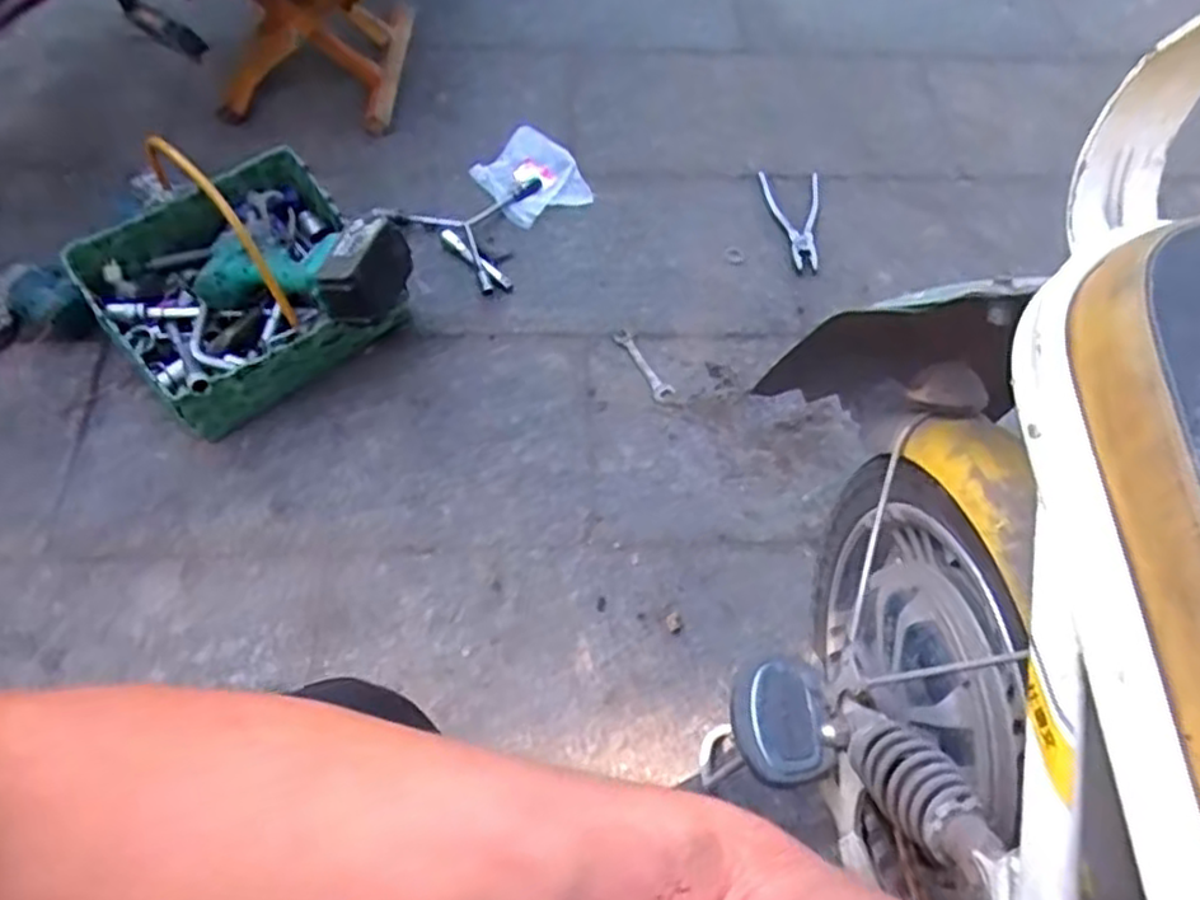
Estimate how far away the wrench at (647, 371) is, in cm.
107.2
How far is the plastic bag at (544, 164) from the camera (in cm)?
122.2
